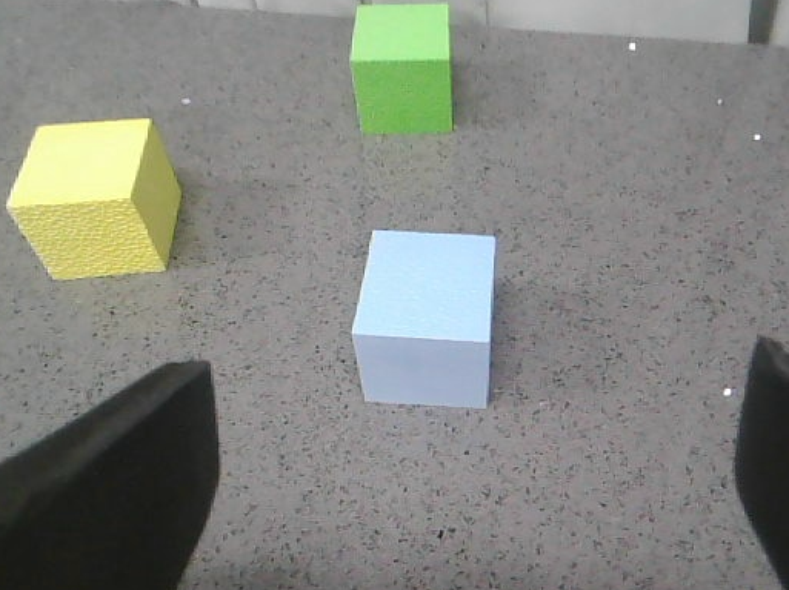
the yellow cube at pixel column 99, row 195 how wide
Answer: 9.0 centimetres.
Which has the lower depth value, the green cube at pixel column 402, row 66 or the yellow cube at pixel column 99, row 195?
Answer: The yellow cube.
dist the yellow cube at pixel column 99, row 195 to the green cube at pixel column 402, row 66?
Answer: 18.2 centimetres.
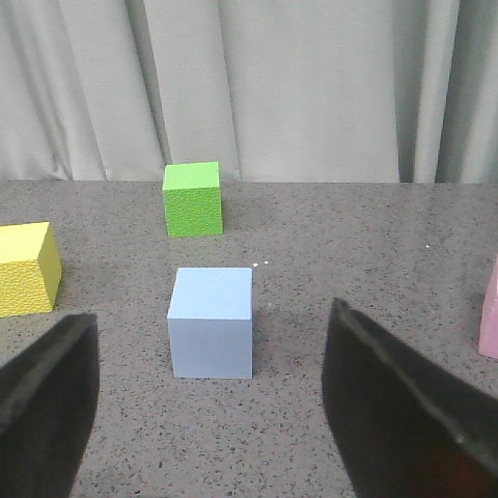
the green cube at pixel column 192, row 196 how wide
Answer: 6.1 centimetres.
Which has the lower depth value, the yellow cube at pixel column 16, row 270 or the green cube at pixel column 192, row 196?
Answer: The yellow cube.
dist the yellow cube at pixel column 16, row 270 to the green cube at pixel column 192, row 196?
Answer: 18.7 centimetres.
